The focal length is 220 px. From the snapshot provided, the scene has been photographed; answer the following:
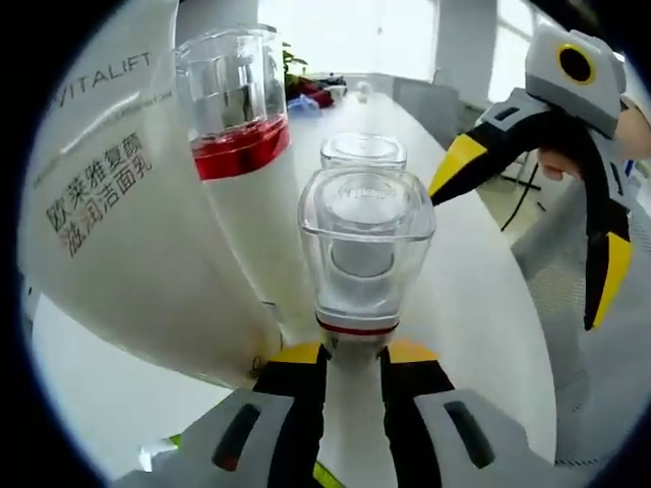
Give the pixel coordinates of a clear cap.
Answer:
(364,249)

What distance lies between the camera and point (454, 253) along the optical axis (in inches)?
7.83

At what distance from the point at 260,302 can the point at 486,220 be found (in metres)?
0.277

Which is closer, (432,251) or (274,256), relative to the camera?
(274,256)

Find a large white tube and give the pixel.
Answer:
[111, 224]

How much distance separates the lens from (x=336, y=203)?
0.165 ft

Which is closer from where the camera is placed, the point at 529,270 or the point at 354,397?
the point at 354,397

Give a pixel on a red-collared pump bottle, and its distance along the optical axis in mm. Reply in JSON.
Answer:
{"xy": [240, 163], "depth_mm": 56}

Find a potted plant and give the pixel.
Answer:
(294, 60)

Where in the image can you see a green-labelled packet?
[167, 444]

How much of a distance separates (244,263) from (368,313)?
55mm

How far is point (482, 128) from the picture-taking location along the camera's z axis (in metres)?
0.095

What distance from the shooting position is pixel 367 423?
10.1 centimetres

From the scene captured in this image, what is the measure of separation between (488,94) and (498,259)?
236.6 centimetres

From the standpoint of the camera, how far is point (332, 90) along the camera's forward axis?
0.811 meters

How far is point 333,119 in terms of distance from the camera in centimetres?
55.3

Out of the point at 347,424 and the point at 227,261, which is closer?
the point at 227,261

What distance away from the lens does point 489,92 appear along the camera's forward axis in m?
1.359

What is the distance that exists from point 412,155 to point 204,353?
417mm

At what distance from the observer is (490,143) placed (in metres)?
0.089

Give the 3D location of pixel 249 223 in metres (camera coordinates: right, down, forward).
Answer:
(-0.034, -0.010, 0.069)

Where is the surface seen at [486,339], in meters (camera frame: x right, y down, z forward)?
(0.113, 0.071, 0.136)
